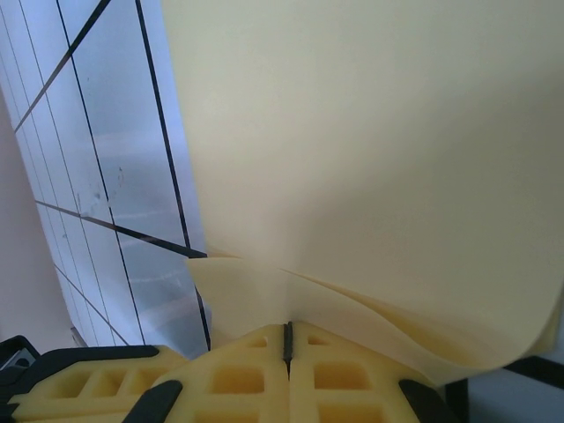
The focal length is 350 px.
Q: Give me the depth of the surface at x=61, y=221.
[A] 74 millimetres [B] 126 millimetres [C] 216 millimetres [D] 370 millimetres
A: D
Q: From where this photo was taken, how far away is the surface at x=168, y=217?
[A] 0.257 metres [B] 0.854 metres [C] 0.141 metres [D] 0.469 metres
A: C
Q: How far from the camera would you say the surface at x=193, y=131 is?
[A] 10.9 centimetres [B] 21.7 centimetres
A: A
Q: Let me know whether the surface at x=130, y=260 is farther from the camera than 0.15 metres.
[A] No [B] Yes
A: B
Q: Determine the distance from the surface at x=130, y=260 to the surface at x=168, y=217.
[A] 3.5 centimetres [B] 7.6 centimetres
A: B
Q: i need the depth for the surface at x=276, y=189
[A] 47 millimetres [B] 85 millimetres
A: B
